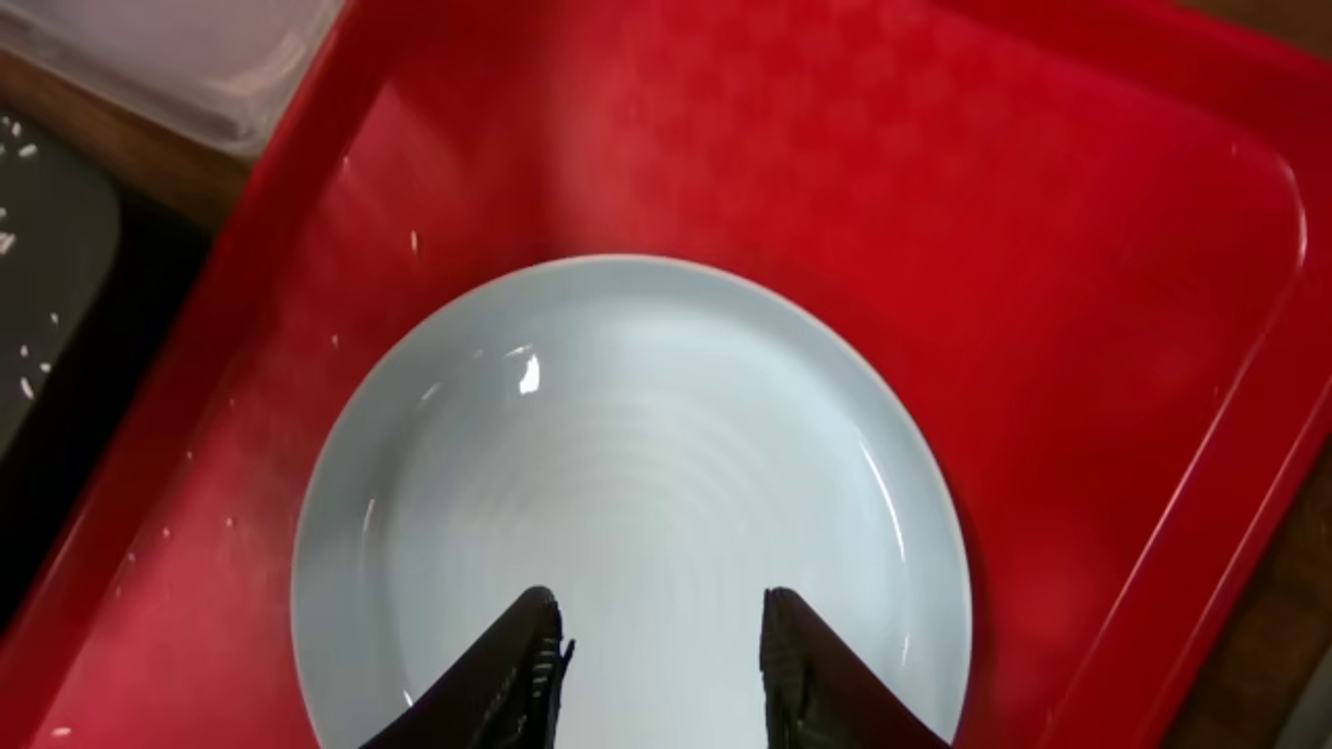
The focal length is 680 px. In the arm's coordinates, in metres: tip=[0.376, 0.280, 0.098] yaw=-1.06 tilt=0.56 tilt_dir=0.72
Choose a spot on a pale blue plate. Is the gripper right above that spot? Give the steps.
Pale blue plate: at (623, 500)
Where the gripper would land: (705, 533)
Gap right in the picture ≈ -0.024 m
Gap up in the picture ≈ 0.009 m
Picture right, in the arm's axes = (cos(yaw), sin(yaw)) = (cos(-1.06), sin(-1.06)) = (0.489, -0.872)
Picture up, in the arm's axes = (-sin(yaw), cos(yaw)) = (0.872, 0.489)
Move = gap right × picture right + gap up × picture up = -0.024 × (0.489, -0.872) + 0.009 × (0.872, 0.489) = (-0.004, 0.025) m
New position = tip + move = (0.376, 0.280) + (-0.004, 0.025) = (0.372, 0.305) m
Distance to move = √((-0.004)² + 0.025²) = 0.025 m
Lined up (within 0.02 m)? 0.025 ≥ 0.02, so no
